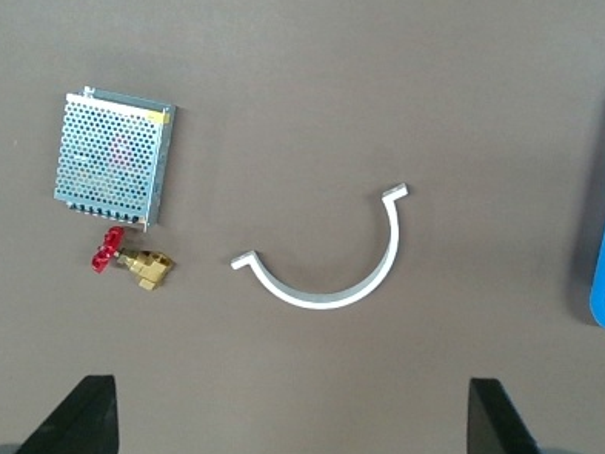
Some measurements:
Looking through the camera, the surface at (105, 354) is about 69.7 centimeters away.
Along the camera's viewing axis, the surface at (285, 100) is 60.9 centimeters out.
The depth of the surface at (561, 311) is 64.3 centimeters.
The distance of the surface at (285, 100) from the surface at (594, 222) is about 35.0 centimeters.
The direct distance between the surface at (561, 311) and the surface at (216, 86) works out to 44.0 centimeters.
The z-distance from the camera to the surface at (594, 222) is 61.6 centimeters.
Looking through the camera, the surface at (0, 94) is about 63.2 centimeters away.
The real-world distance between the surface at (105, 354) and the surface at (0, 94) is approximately 30.6 centimeters.
